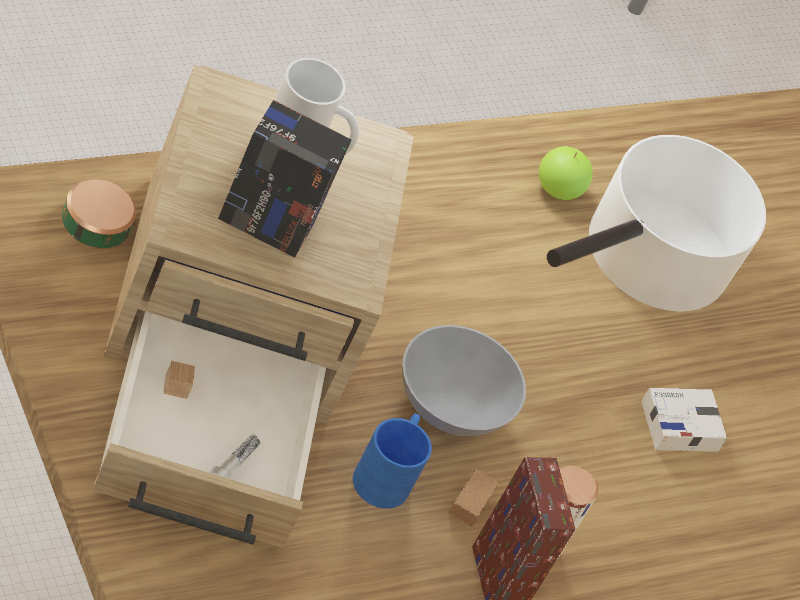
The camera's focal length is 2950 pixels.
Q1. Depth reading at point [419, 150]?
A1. About 378cm.

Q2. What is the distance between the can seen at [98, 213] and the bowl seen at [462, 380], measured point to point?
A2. About 48cm.

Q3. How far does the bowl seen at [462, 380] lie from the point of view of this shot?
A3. About 356cm.

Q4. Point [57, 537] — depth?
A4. About 413cm.

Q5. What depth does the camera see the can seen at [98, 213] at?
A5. About 350cm.

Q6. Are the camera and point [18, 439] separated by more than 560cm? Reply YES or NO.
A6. NO.

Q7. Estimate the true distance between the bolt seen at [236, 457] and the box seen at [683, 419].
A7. About 59cm.

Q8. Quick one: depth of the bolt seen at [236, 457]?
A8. About 333cm.

